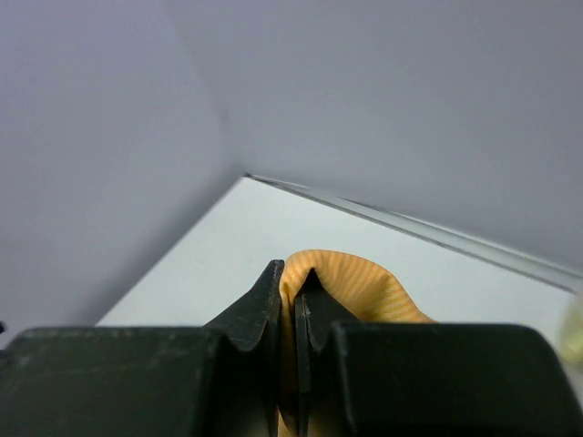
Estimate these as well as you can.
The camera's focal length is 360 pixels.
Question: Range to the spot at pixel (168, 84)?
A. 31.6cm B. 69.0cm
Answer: B. 69.0cm

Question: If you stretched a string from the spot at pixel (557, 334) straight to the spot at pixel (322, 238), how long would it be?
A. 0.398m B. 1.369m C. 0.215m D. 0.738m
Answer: A. 0.398m

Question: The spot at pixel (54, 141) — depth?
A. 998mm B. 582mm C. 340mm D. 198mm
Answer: B. 582mm

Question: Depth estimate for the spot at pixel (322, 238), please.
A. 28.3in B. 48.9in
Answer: A. 28.3in

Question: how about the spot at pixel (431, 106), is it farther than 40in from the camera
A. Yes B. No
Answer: B. No

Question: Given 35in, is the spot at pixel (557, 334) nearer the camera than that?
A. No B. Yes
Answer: B. Yes

